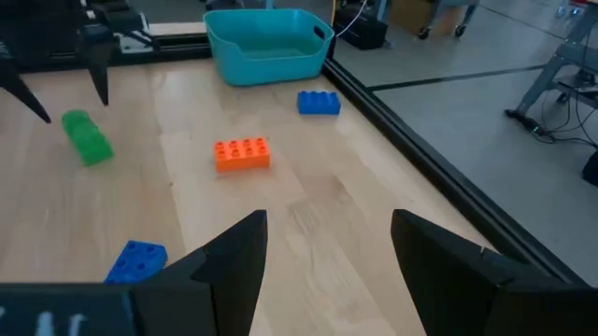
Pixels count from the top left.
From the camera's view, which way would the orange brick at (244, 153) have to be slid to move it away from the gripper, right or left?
left
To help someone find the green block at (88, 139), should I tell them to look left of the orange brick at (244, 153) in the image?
yes
